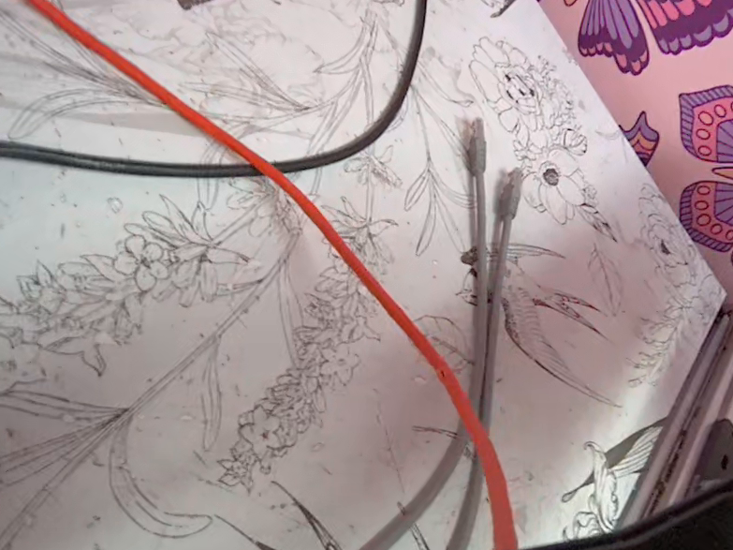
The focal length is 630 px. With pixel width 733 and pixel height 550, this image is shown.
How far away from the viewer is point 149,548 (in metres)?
0.254

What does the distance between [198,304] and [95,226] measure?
1.96 inches

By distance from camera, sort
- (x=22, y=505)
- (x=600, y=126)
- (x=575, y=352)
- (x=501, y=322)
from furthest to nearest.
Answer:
(x=600, y=126) → (x=575, y=352) → (x=501, y=322) → (x=22, y=505)

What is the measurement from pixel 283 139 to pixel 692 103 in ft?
1.500

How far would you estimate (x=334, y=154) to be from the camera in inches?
14.88

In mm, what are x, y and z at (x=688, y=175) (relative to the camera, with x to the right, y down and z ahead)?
(350, -102, 630)

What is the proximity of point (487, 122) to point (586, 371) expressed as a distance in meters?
0.195

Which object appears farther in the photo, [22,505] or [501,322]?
[501,322]

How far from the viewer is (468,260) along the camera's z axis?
0.406 metres

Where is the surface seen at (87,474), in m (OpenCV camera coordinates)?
(-0.095, 0.066, 0.256)

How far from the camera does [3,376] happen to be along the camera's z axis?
0.257 metres

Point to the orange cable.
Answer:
[272, 170]

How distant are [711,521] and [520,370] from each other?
26.6 centimetres

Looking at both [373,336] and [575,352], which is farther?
[575,352]

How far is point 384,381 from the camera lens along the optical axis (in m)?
0.335

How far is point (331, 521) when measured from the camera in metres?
0.291

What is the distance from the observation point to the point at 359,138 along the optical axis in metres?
0.402

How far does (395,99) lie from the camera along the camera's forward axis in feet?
1.426
